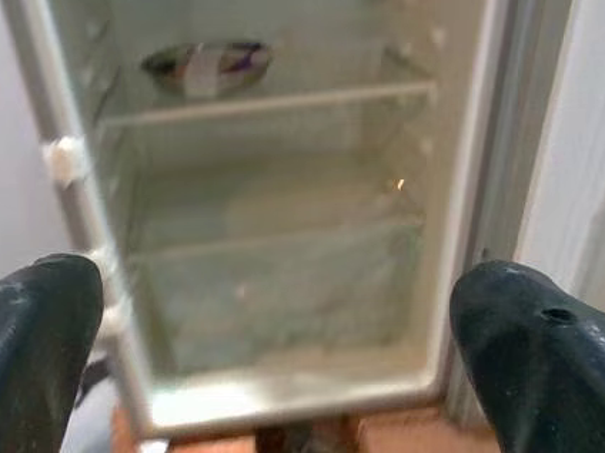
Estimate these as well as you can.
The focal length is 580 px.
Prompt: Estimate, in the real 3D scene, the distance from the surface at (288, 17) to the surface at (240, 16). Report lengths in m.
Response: 0.068 meters

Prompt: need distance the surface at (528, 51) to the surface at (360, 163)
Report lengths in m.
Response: 0.421 meters

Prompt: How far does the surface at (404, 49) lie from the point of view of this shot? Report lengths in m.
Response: 0.715 meters

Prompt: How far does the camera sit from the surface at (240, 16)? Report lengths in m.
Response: 0.820 meters

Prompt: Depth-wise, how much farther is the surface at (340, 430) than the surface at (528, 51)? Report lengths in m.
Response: 0.428 meters

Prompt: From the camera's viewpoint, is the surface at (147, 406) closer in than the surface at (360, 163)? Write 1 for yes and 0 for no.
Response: 1

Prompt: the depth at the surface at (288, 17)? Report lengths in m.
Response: 0.828 meters

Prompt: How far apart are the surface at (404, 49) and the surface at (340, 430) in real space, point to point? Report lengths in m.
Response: 0.591 meters

